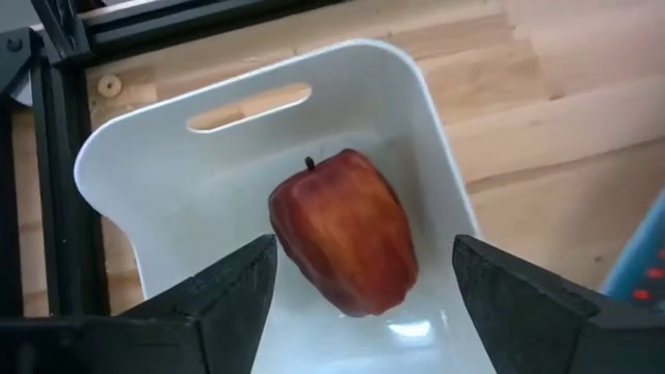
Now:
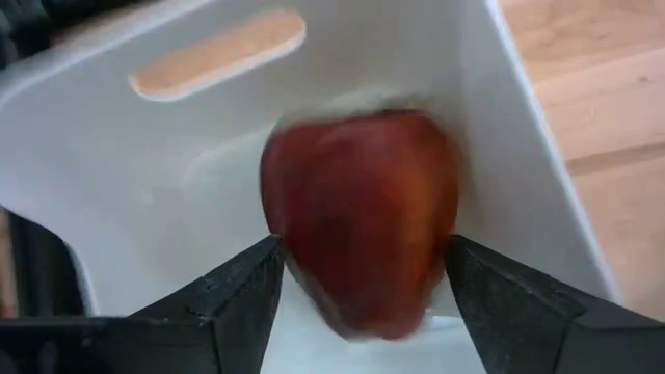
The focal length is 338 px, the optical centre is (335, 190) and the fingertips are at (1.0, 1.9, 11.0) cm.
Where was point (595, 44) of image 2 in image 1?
[502, 96]
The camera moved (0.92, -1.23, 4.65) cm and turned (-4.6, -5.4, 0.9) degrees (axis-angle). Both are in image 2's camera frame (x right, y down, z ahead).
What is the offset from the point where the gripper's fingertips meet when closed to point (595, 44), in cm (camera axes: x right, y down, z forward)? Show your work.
Match in image 1: (502, 96)
Lens distortion: small
With the camera's turn undone = (502, 96) rotated by (4.6, 5.4, -0.9) degrees = (547, 57)
Disparity in x = 547 − 595 = -48 px
Pixels from centre = 547 − 335 = 212 px
Depth = (focal length × move right − pixels from centre × move ahead) ÷ disparity = (338 × 0.92 − 212 × 4.65) ÷ (-48) = (310.96 − 985.8) ÷ (-48) = -674.84 ÷ (-48) = 14.1 cm
Right of the camera ≈ 11.0 cm
Down from the camera ≈ -6.2 cm
Offset = (right, down, depth) − fingertips = (11.0, -6.2, 14.1) − (1.0, 1.9, 11.0) = (10.0, -8.1, 3.1) cm
Between the fingers? no
